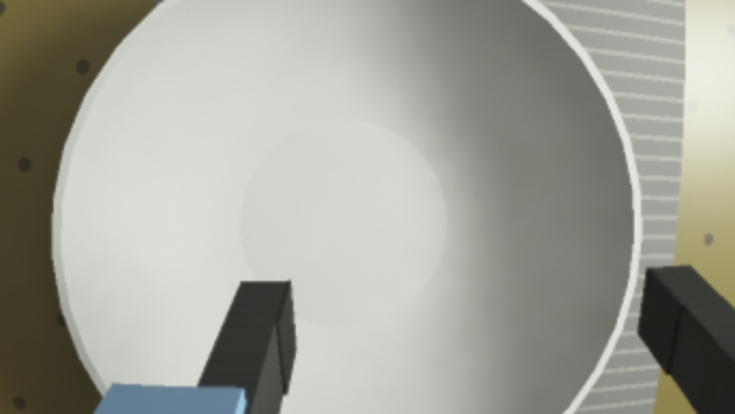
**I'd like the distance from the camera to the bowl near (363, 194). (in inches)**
In this image, the depth of the bowl near (363, 194) is roughly 10.1 in.

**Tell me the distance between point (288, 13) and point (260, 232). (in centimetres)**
The distance from point (288, 13) to point (260, 232) is 8.3 cm.

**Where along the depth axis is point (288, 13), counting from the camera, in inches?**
Relative to the camera, point (288, 13) sits at a depth of 8.7 in.

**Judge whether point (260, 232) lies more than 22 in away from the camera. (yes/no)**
No.

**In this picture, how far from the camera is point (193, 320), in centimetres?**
From the viewpoint of this photo, point (193, 320) is 24.1 cm away.

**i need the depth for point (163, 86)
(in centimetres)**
In this image, the depth of point (163, 86) is roughly 21.5 cm.

